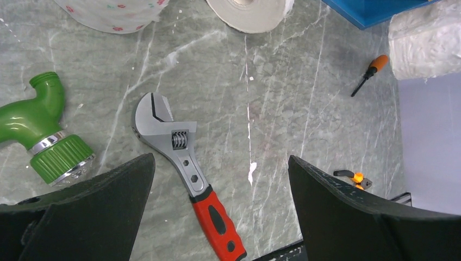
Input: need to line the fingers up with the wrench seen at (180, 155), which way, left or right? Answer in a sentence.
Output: The side of the gripper that the wrench is on is the left.
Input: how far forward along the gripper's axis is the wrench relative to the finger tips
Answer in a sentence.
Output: Along the tool axis, the wrench sits beyond the tool tip by 6.2 cm.
